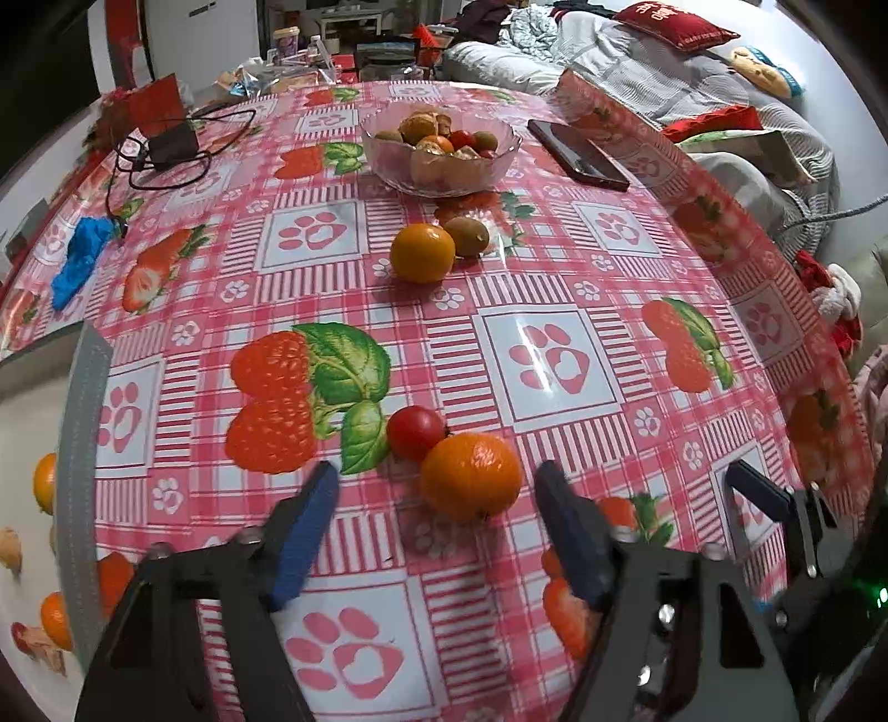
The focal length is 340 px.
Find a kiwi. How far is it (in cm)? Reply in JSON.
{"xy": [470, 234], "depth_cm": 18.8}
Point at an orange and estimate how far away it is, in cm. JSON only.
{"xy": [470, 477], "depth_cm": 10.9}
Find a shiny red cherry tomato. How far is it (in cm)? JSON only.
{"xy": [414, 430], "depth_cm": 13.1}
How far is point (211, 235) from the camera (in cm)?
20.1
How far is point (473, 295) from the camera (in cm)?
19.0
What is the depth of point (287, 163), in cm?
25.2
